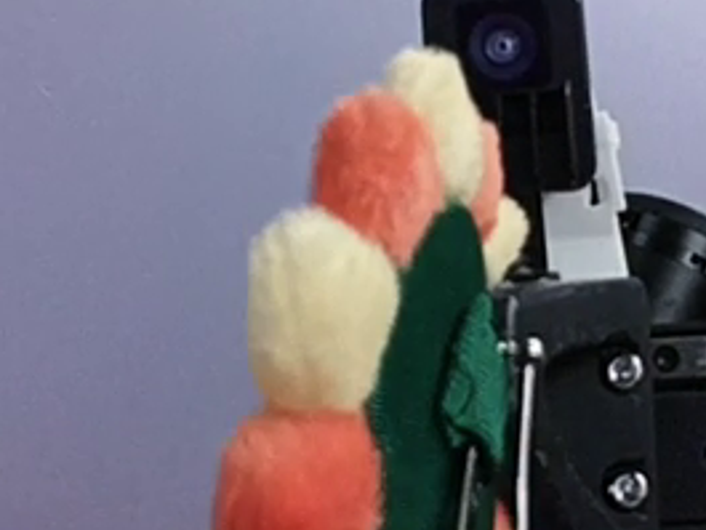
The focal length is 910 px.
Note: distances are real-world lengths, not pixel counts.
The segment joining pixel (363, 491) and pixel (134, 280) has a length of 68 centimeters.
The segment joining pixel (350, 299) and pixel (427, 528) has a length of 3 centimeters.
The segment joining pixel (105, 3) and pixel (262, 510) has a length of 69 centimeters.
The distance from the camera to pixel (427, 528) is 8 centimeters.
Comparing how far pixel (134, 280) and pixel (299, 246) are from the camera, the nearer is pixel (299, 246).
